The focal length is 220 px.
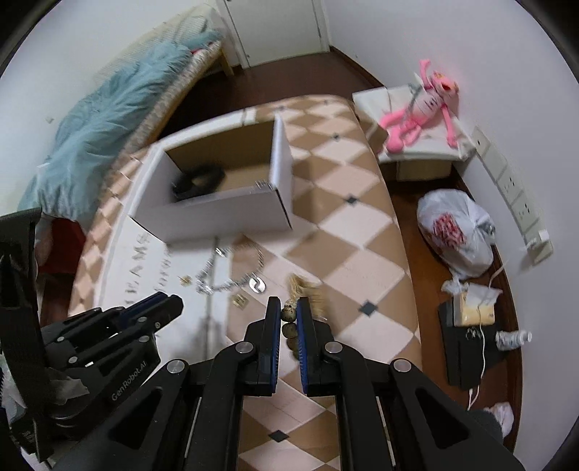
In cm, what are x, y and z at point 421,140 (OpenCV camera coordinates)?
(44.1, -35.5, 58.3)

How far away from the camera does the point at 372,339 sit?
17.3cm

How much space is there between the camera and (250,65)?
1.73m

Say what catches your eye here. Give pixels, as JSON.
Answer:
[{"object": "bead bracelet", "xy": [288, 312]}]

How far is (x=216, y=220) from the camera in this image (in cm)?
22.3

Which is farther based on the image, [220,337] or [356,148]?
[356,148]

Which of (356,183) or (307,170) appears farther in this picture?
(307,170)

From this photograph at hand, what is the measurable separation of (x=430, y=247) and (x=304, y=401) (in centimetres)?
64.4

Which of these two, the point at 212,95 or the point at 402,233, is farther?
the point at 212,95

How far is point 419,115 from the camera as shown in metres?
0.57

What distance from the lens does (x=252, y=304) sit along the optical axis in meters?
0.21

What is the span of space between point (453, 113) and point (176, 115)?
1946 mm

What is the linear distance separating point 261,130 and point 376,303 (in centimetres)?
23.3

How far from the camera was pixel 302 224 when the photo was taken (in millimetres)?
238

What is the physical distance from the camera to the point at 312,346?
7.7cm

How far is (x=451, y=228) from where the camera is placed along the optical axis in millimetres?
452

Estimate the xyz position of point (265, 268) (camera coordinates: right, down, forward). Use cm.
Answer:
(-2.3, 2.2, 22.5)

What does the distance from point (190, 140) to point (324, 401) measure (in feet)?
1.09
